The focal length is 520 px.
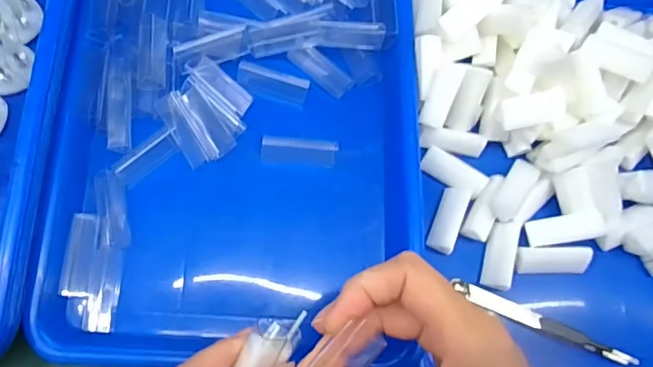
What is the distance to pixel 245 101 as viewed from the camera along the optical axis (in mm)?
380

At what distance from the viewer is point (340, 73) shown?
399 mm

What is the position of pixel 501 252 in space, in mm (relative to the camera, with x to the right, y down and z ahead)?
(116, 47, 372)

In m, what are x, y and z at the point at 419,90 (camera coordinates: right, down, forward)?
(0.064, -0.066, 0.381)

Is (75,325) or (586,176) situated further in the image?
(586,176)

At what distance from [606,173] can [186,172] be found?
0.286m

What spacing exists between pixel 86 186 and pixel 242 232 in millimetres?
115

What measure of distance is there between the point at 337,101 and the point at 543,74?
0.453 feet

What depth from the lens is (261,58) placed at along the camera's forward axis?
39.1cm

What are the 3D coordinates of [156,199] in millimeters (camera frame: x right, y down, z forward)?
(-120, 11, 348)

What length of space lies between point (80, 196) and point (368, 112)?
21.7 centimetres

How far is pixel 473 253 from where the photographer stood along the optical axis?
378 millimetres

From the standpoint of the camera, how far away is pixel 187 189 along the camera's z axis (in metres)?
0.354

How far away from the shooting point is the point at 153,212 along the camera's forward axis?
0.346m

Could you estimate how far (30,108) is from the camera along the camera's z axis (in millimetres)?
311

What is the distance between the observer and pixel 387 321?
0.250m

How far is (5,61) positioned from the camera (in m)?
0.331

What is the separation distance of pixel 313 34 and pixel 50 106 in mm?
197

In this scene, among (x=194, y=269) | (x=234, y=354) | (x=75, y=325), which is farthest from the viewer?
(x=194, y=269)

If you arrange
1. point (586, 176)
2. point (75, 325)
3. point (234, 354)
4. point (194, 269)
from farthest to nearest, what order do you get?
point (586, 176), point (194, 269), point (75, 325), point (234, 354)

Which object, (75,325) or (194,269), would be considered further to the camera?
(194,269)

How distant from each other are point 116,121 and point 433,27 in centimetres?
23.7
